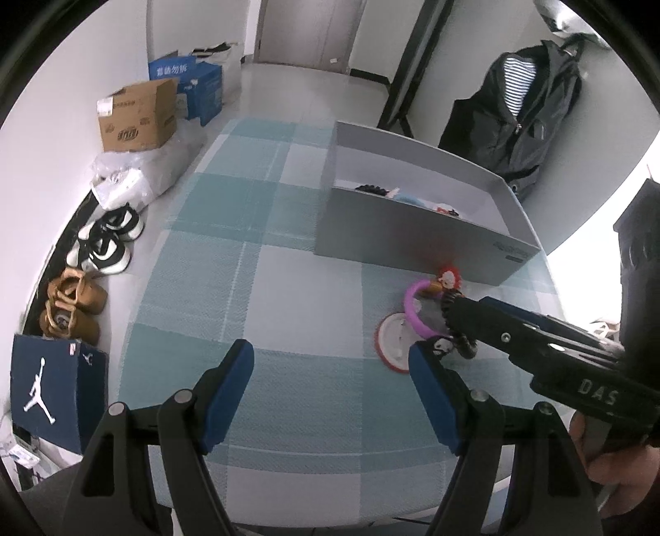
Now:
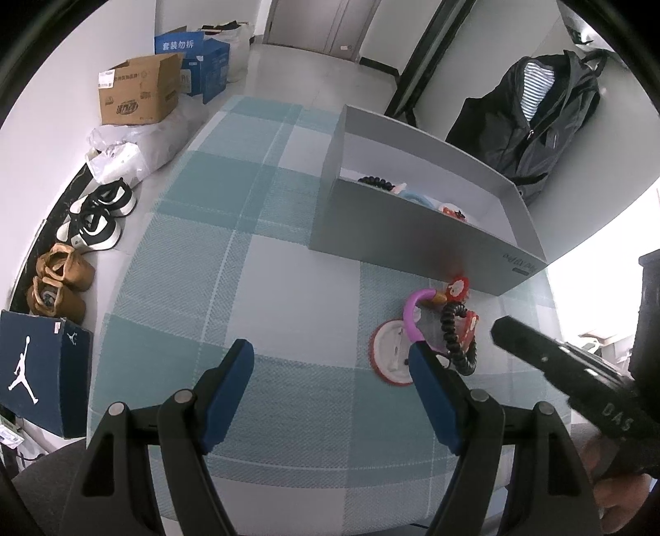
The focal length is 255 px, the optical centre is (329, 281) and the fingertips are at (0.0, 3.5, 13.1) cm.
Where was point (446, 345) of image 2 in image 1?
[449, 331]
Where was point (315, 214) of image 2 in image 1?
[317, 222]
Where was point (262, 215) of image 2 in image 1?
[268, 226]
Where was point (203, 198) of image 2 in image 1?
[212, 215]
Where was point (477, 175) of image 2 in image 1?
[467, 174]
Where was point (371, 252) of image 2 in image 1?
[371, 252]
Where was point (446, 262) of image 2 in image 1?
[442, 256]
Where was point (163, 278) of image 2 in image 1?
[182, 288]
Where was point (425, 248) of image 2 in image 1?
[421, 245]
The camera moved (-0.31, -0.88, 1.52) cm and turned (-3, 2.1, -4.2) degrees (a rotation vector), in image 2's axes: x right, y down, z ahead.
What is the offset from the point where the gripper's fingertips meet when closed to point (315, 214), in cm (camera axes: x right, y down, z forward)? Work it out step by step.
In image 1: (317, 222)
Lens distortion: small
With the camera's turn undone = (317, 222) rotated by (3, -2.1, 4.2) degrees = (312, 207)
Parallax in y = 207 - 214 = -7 px, too small to triangulate
Estimated depth ~ 16.5 cm
Right of the camera ~ -0.9 cm
Down from the camera ~ -4.5 cm
Offset = (right, down, depth) - fingertips = (-0.9, -4.5, 16.5) - (0.0, 3.5, 13.1) = (-0.9, -8.0, 3.4) cm
Between the fingers? no
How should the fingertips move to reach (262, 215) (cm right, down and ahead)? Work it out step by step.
In image 1: (268, 226)
Lens distortion: small
With the camera's turn undone = (268, 226) rotated by (3, -2.1, 4.2) degrees = (262, 206)
Parallax in y = 206 - 215 = -9 px, too small to triangulate
Estimated depth ~ 16.6 cm
Right of the camera ~ -4.6 cm
Down from the camera ~ -4.5 cm
Offset = (right, down, depth) - fingertips = (-4.6, -4.5, 16.6) - (0.0, 3.5, 13.1) = (-4.6, -8.0, 3.5) cm
Between the fingers? no
